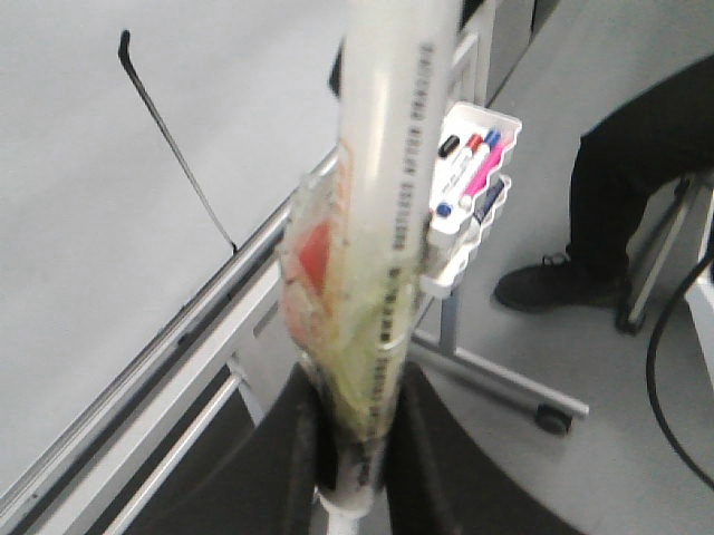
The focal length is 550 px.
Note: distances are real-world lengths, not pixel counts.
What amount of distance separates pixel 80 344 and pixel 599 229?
104.5 cm

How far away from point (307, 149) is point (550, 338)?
106.3 centimetres

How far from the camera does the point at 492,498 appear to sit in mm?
69

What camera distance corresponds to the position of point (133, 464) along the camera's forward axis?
343mm

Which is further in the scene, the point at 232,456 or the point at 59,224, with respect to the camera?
the point at 59,224

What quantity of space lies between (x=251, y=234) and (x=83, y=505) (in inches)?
7.34

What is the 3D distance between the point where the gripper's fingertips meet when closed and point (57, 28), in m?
0.19

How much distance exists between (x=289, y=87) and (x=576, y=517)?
1.02 metres

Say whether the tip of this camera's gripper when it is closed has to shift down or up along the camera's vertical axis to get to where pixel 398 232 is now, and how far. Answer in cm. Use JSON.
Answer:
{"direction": "up", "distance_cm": 3.5}

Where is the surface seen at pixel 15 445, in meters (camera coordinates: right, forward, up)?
(-0.163, 0.264, -0.095)

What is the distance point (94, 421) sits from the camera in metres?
0.30

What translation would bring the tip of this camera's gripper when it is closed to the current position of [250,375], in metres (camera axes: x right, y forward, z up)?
(-0.085, 0.321, -0.070)

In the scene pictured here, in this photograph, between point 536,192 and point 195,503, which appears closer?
point 195,503

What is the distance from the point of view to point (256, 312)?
1.336 feet

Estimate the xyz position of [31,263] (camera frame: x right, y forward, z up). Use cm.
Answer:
(-14.0, 23.9, -0.8)

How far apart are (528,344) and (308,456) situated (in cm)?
129.3

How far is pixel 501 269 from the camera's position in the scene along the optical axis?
1.44m

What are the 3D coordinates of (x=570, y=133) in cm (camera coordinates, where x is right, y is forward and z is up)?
(68.0, 176.8, 35.8)

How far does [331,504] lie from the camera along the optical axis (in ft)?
0.33

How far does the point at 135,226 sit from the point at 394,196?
23.8cm

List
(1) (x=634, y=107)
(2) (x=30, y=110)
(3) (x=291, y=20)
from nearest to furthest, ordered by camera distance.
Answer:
(2) (x=30, y=110) < (3) (x=291, y=20) < (1) (x=634, y=107)

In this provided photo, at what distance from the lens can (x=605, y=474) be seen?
108.9 cm

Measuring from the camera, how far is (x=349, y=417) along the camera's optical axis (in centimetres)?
9.2

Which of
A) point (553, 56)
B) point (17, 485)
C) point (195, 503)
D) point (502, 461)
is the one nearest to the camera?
point (195, 503)

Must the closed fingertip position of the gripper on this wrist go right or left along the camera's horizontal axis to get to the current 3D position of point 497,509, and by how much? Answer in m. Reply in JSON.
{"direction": "right", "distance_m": 0.017}

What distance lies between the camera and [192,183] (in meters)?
0.31

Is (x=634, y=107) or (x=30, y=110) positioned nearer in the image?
(x=30, y=110)
